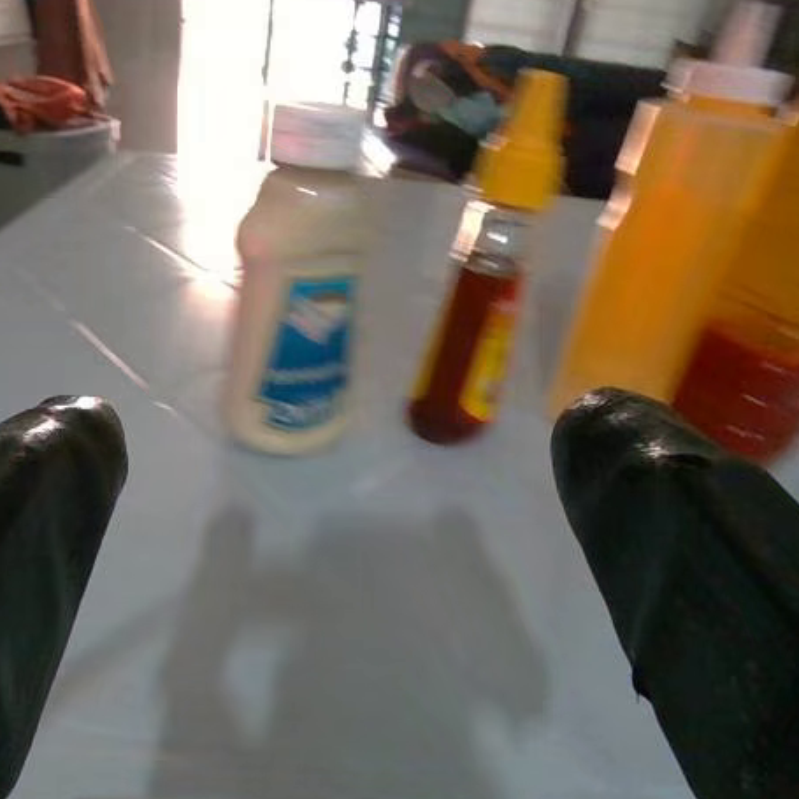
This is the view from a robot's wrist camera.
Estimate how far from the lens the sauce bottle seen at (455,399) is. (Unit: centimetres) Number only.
31.4
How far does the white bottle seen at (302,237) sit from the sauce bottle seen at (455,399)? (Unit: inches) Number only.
4.1
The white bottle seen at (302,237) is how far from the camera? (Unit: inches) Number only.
10.1
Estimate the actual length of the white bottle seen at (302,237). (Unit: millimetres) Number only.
134
